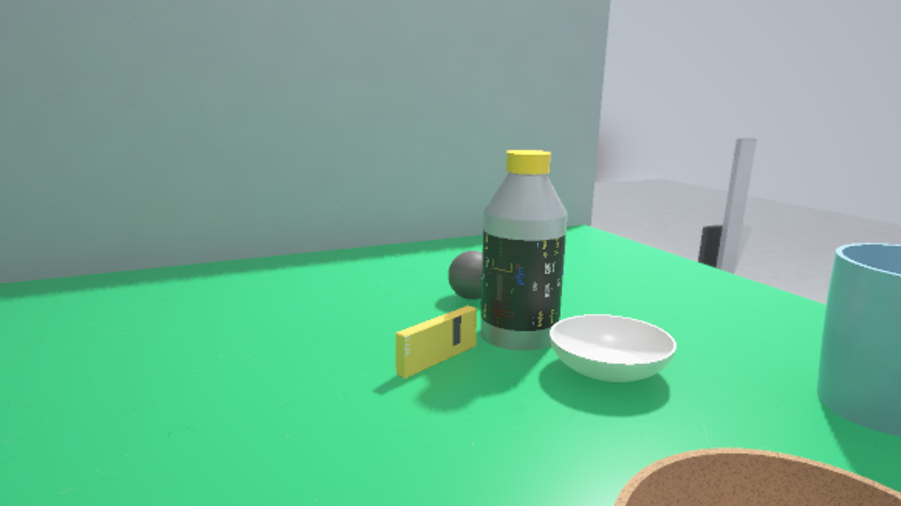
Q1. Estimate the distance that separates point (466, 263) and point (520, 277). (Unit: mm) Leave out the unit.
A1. 103

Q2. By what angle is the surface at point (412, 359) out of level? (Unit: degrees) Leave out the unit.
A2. 90

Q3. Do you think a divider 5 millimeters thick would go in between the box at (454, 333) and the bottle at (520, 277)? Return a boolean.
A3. true

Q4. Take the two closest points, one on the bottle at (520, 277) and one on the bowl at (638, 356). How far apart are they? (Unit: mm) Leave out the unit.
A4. 11

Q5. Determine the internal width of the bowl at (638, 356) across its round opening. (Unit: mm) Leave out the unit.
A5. 78

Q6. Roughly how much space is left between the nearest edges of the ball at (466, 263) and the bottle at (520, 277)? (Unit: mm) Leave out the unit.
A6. 36

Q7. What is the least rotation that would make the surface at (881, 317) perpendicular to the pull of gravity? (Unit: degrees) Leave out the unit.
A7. 87

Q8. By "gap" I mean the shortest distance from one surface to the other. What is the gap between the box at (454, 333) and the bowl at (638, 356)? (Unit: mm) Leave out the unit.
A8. 55

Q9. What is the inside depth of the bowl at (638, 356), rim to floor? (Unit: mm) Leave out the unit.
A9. 19

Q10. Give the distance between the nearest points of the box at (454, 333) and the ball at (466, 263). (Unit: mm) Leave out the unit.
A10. 77

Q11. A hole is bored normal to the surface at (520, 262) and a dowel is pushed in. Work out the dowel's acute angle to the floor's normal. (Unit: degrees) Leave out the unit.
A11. 90

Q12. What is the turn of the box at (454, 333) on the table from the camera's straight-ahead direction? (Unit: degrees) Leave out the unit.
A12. 43

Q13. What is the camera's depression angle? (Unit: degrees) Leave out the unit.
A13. 15

